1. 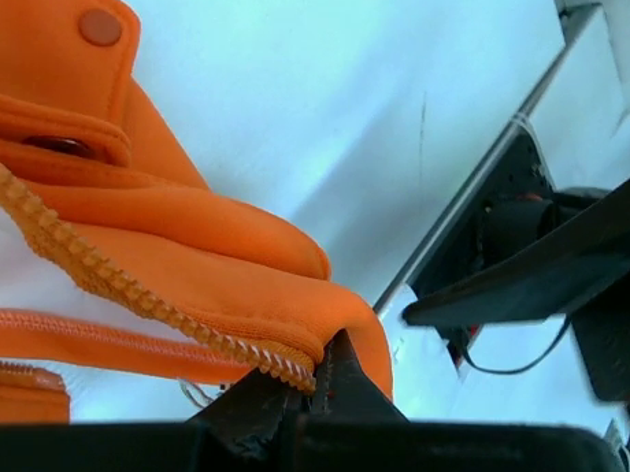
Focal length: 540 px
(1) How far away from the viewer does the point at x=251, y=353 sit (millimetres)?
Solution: 104 millimetres
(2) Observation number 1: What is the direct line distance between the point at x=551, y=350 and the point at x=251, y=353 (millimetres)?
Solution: 571 millimetres
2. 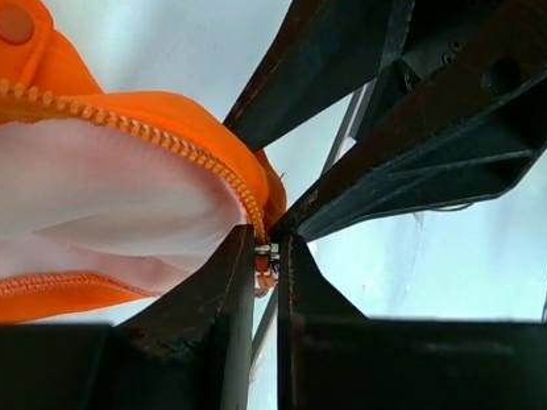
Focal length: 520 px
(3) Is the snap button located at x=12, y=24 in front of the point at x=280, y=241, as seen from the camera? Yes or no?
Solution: no
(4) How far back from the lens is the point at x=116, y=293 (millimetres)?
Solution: 247 millimetres
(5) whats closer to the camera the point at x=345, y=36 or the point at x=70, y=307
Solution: the point at x=345, y=36
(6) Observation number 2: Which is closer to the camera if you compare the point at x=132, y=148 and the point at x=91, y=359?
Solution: the point at x=91, y=359
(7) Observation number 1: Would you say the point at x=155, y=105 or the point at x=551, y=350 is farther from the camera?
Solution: the point at x=551, y=350
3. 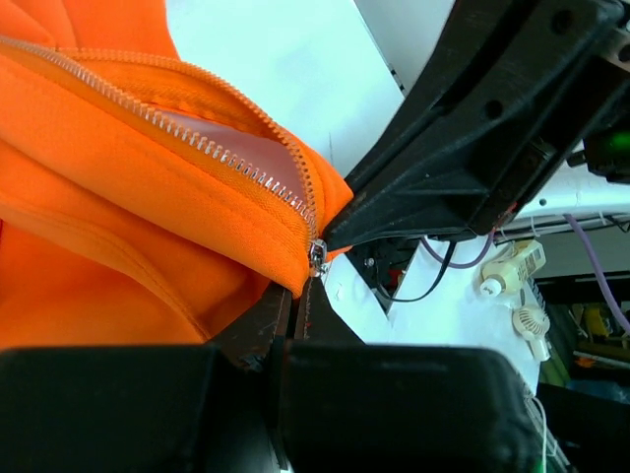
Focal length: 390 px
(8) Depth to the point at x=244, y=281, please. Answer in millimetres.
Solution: 156 millimetres
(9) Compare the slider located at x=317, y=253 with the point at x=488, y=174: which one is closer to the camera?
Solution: the slider located at x=317, y=253
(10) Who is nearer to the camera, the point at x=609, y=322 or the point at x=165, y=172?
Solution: the point at x=165, y=172
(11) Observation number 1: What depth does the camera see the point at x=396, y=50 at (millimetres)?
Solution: 389 millimetres
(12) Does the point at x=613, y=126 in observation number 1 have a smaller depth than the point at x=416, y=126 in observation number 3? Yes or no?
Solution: no
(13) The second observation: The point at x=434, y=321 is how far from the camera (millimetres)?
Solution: 34 millimetres
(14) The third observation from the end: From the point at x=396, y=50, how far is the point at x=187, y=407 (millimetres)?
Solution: 277 millimetres
